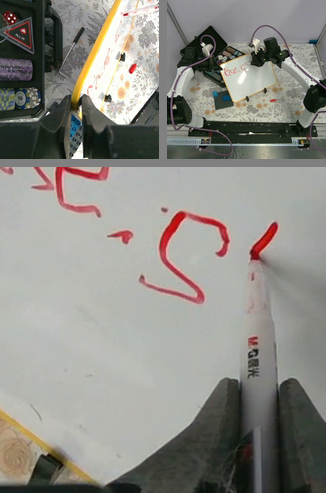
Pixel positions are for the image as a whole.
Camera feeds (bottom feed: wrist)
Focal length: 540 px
The distance separating the marker seen at (258, 346) and pixel (209, 234) is roughly 0.06 metres.
The range from the camera to the marker seen at (258, 346) is 0.14 metres.
Seen from the camera, pixel (209, 234) lies at a depth of 0.19 metres.
The estimated distance from pixel (224, 362) to pixel (204, 269) is 0.04 metres.
The depth of pixel (237, 312) is 0.20 metres.
